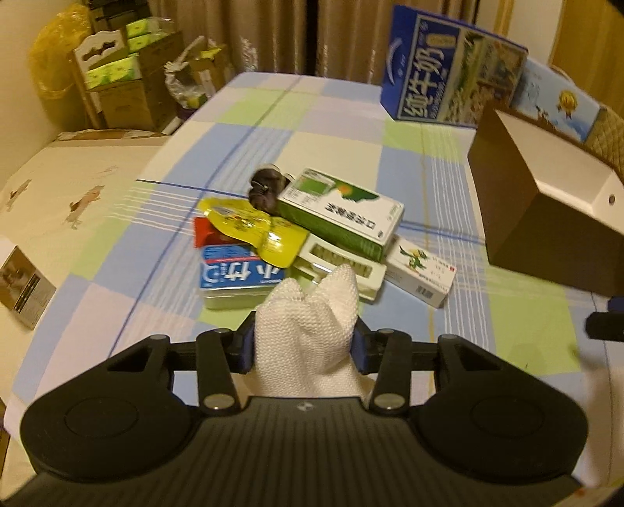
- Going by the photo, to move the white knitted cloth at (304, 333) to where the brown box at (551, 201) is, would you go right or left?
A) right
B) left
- A
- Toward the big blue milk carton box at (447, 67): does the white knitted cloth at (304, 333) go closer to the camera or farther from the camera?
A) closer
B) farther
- B
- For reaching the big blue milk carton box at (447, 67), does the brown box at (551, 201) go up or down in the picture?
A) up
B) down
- A
